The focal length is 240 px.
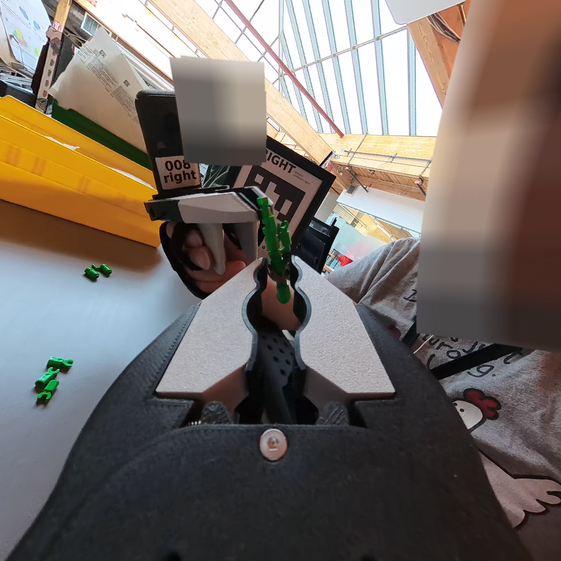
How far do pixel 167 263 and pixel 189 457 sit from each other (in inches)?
16.64

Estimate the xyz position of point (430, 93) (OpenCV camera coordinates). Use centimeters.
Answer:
(264.7, -329.2, 415.3)

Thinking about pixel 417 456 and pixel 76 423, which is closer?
pixel 417 456

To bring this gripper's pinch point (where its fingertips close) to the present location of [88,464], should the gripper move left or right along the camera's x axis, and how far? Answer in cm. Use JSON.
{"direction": "left", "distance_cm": 4.1}

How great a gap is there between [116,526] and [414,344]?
363 millimetres

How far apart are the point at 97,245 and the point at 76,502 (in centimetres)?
39.1

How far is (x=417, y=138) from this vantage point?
4.921m

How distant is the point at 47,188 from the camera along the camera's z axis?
324 mm

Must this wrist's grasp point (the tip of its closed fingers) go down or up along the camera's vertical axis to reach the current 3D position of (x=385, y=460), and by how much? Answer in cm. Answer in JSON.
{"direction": "down", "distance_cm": 5.1}

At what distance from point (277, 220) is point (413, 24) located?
9.520ft

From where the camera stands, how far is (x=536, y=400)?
0.233m

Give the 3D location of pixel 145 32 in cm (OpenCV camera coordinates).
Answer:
(-276.5, -506.3, 480.6)

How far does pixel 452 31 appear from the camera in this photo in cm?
204.8

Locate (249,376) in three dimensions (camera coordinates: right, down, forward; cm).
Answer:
(-0.9, 2.9, 7.2)

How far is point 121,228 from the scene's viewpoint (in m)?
0.400

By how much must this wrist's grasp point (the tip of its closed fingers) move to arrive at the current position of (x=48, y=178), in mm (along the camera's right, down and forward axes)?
(-313, -124, 166)

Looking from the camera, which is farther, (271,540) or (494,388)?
(494,388)

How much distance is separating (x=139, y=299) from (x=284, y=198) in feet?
1.456

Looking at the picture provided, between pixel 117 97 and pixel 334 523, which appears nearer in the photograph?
pixel 334 523

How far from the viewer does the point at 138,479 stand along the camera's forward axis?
0.045 m

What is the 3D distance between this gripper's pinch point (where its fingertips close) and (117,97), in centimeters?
70.4

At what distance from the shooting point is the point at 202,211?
0.148 m

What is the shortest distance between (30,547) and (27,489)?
127 millimetres

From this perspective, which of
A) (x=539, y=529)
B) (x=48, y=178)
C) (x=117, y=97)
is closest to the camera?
(x=539, y=529)

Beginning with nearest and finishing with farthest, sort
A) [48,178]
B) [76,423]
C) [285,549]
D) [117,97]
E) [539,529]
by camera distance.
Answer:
[285,549], [76,423], [539,529], [48,178], [117,97]

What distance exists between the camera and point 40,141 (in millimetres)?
295

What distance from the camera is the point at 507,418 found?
0.240m
